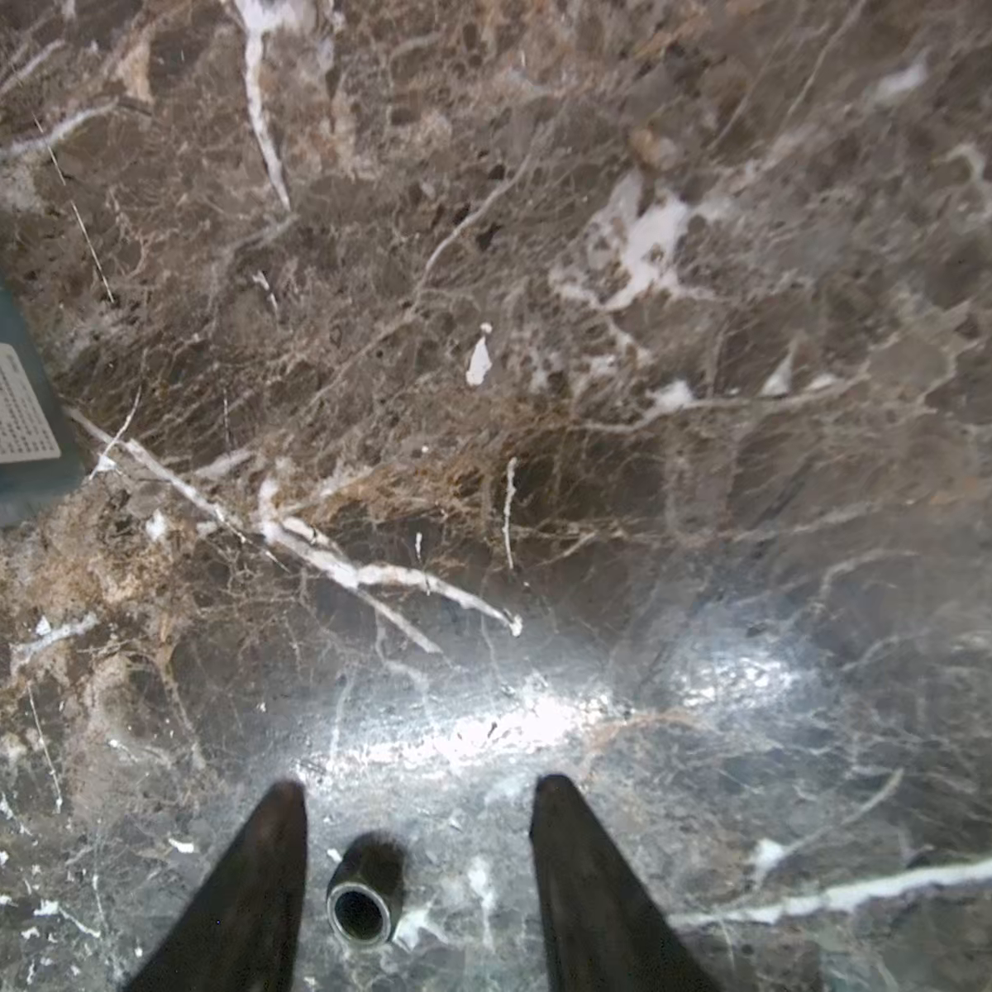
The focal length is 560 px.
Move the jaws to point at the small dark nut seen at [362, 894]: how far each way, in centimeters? 1.7cm to the left / 8.2cm down
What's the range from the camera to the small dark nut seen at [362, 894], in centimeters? 16.2cm
